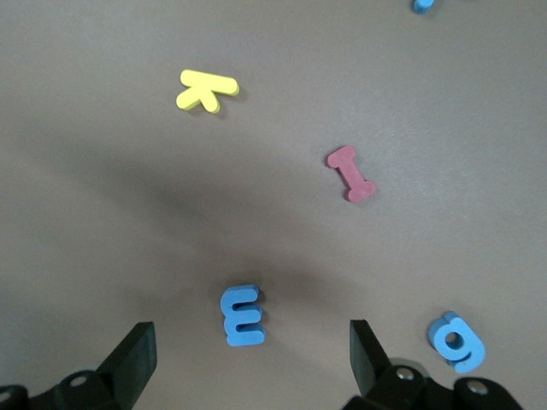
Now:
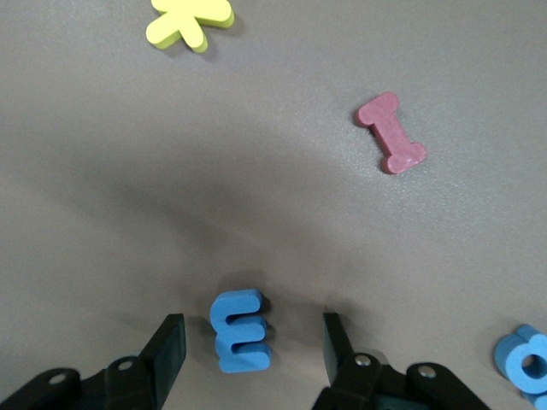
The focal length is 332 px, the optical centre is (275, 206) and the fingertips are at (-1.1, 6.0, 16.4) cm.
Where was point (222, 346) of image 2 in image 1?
[229, 326]
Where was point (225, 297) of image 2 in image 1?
[231, 290]
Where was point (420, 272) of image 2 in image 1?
[374, 273]
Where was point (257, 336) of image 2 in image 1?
[255, 319]
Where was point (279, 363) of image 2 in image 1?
[271, 339]
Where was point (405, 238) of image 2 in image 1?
[363, 248]
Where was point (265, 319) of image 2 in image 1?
[261, 306]
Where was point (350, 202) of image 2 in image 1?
[323, 220]
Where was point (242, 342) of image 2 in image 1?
[244, 323]
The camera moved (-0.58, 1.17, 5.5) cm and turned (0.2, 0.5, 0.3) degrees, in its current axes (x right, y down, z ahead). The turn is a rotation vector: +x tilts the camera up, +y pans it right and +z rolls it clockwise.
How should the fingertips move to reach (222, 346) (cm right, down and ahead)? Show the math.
Match in image 1: (229, 326)
Lens distortion: small
With the camera's turn undone = (229, 326) rotated by (-0.2, -0.5, -0.3) degrees = (227, 328)
Shift in y = 328 - 346 = -18 px
Pixels from centre = 328 - 206 = 122 px
Depth = (focal length * move down - pixels from centre * move ahead) / shift = (332 * 1.17 - 122 * 5.5) / (-18) = (388.44 - 671) / (-18) = -282.56 / (-18) = 15.7 cm
Right of the camera = (x - centre x) * depth / focal length = (222 - 275) * 15.7 / 332 = -2.5 cm
Down from the camera = (y - centre y) * depth / focal length = (346 - 206) * 15.7 / 332 = 6.6 cm
Offset = (right, down, depth) - fingertips = (-2.5, 6.6, 15.7) - (-1.1, 6.0, 16.4) = (-1.4, 0.6, -0.7) cm
Would the fingertips close on that exact spot? yes
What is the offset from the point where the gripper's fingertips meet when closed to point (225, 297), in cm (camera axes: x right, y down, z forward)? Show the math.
Match in image 1: (231, 290)
Lens distortion: small
With the camera's turn undone = (231, 290) rotated by (-0.2, -0.5, -0.3) degrees = (228, 292)
Shift in y = 292 - 297 = -5 px, too small to triangulate
Estimated depth ~ 14.5 cm
Right of the camera = (x - centre x) * depth / focal length = (225 - 275) * 14.5 / 332 = -2.2 cm
Down from the camera = (y - centre y) * depth / focal length = (297 - 206) * 14.5 / 332 = 4.0 cm
Offset = (right, down, depth) - fingertips = (-2.2, 4.0, 14.5) - (-1.1, 6.0, 16.4) = (-1.1, -2.0, -1.9) cm
Would the fingertips close on that exact spot? no
